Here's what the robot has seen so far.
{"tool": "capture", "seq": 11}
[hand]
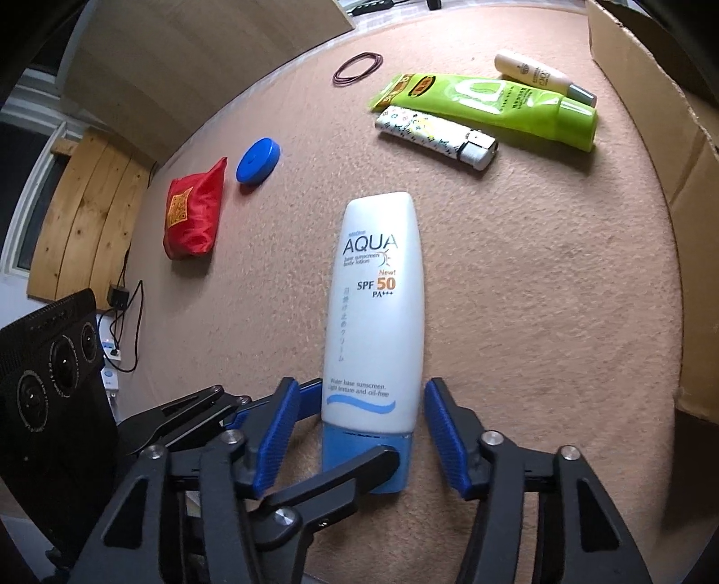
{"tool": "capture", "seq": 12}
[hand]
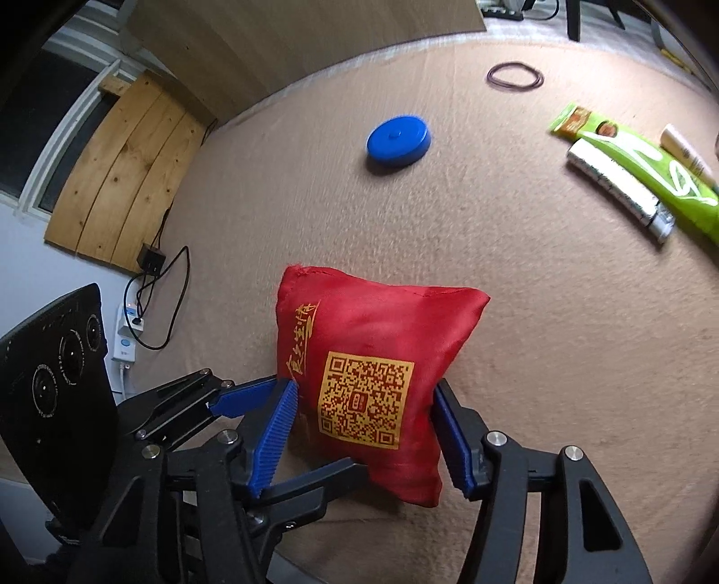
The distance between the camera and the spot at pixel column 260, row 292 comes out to 22.7 centimeters.
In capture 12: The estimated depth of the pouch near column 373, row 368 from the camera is 10.2 centimeters.
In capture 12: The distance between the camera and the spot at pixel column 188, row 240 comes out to 34.8 centimeters.
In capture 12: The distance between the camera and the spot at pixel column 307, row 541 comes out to 15.2 centimeters.
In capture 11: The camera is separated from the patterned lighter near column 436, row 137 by 13.2 centimeters.
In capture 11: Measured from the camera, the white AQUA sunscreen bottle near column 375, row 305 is 11.7 centimeters away.
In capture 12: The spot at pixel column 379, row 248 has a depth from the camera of 17.7 centimeters.
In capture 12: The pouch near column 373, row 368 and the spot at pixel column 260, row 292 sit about 15.9 centimeters from each other.
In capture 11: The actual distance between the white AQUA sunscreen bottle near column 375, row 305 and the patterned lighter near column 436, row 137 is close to 10.5 centimeters.
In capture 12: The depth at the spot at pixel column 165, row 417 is 11.2 centimeters.
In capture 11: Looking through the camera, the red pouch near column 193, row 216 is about 21.7 centimeters away.
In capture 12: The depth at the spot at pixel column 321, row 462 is 16.4 centimeters.
